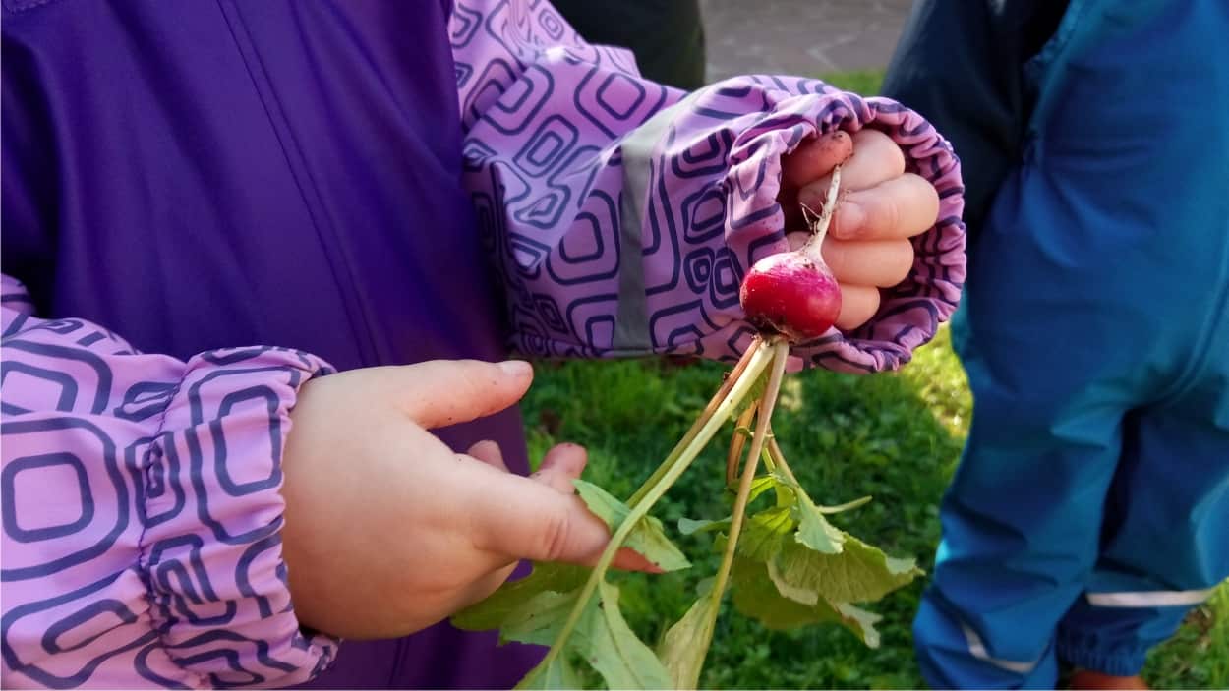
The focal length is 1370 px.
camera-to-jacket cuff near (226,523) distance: 13.3 in
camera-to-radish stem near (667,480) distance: 14.6 in
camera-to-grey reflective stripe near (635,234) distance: 17.2 in
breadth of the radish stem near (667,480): 0.2 in
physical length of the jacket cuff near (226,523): 3.3 in
